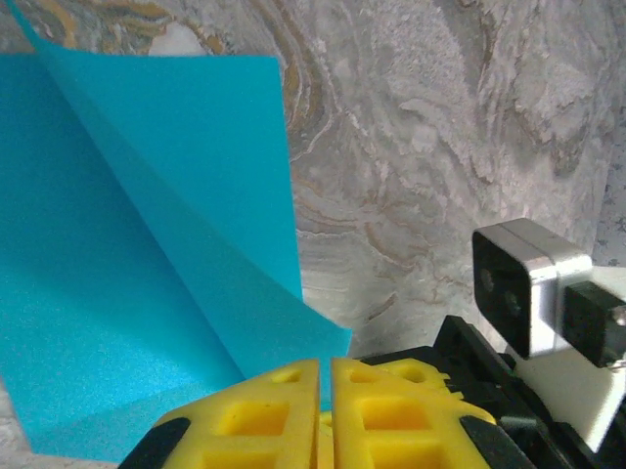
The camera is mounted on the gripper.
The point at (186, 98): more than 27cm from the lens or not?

No.

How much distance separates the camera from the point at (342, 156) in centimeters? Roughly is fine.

17cm.

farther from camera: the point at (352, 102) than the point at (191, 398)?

Yes.

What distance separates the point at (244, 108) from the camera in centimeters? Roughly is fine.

13cm.

